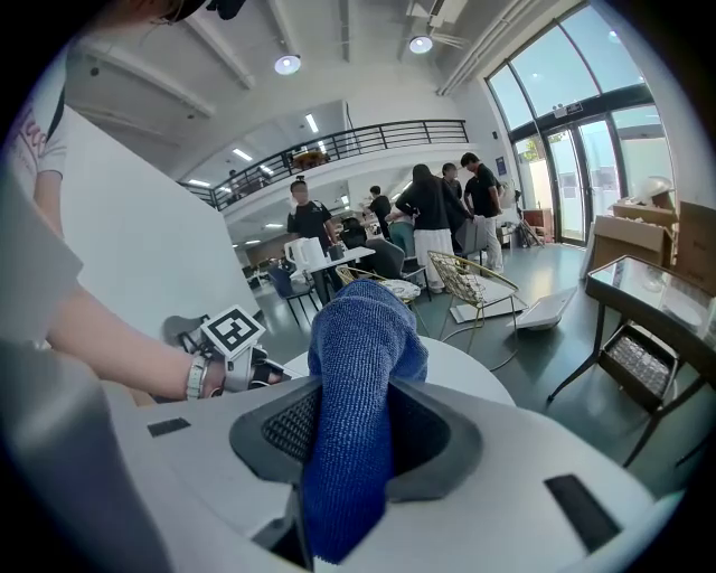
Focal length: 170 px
the cloth at (358, 381) or the spot at (219, 280) in front ... cloth at (358, 381)
the spot at (407, 232) depth from viewpoint (centimeters) ... 189
range the cloth at (358, 381) to the spot at (263, 317) (centimeters) ... 353
camera range to the spot at (263, 317) (centimeters) ... 304
the spot at (373, 153) depth estimate (centimeters) ... 343
range the spot at (219, 280) to the spot at (484, 157) (centimeters) ... 657
